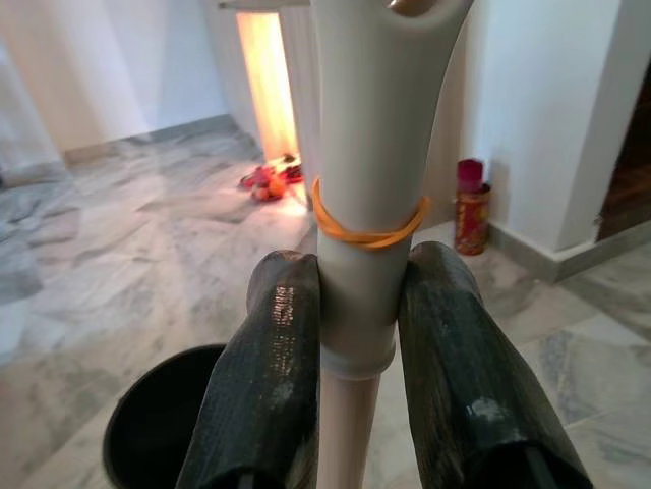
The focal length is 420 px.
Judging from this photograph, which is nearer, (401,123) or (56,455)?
(401,123)

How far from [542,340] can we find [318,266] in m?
1.10

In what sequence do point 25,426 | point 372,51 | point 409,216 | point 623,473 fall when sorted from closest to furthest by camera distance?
point 372,51, point 409,216, point 623,473, point 25,426

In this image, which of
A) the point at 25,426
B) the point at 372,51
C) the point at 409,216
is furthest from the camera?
the point at 25,426

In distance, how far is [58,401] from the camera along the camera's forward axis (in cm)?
104.4

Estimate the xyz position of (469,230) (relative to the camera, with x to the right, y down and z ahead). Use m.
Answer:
(0.437, -0.041, 1.290)

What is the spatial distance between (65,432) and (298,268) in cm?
115.7

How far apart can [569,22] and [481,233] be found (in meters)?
0.60

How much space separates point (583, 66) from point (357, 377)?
107.2 cm

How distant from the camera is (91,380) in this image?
1091mm

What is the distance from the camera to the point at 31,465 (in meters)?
0.91

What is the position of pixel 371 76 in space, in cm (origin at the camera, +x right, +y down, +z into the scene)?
(0.6, -2.5, 6.2)

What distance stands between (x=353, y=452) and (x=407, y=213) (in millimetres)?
89

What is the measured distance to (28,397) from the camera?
1068 mm

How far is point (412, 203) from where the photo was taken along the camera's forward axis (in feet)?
0.26

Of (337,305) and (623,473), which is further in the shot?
(623,473)

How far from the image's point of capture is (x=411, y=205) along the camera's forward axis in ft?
0.26

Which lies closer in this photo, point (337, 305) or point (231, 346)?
point (231, 346)

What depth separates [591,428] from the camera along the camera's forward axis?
860 millimetres

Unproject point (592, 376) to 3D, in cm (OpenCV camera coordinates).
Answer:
(59.7, 30.0, 93.6)

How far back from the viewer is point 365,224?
0.08m

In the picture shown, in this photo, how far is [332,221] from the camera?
0.08 m

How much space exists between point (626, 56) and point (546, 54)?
163 mm
